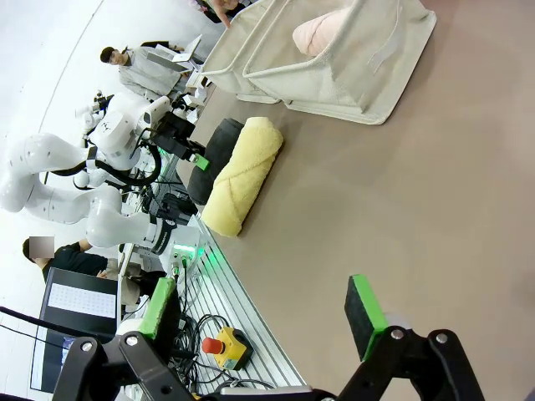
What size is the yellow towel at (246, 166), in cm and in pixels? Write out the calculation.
True size ≈ 21.9 cm
Edges: (215, 231), (269, 119)
Size in the image = √((269 − 215)² + (231 − 119)²) = 124 px
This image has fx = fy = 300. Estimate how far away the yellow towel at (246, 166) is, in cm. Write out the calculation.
Distance from the camera = focal length × true size ÷ size in the image = 300 × 21.9 ÷ 124 = 53.0 cm
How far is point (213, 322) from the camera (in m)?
0.808
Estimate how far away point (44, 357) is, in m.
0.794
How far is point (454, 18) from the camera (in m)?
0.309
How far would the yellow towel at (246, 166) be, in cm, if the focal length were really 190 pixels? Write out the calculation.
Distance from the camera = focal length × true size ÷ size in the image = 190 × 21.9 ÷ 124 = 33.6 cm
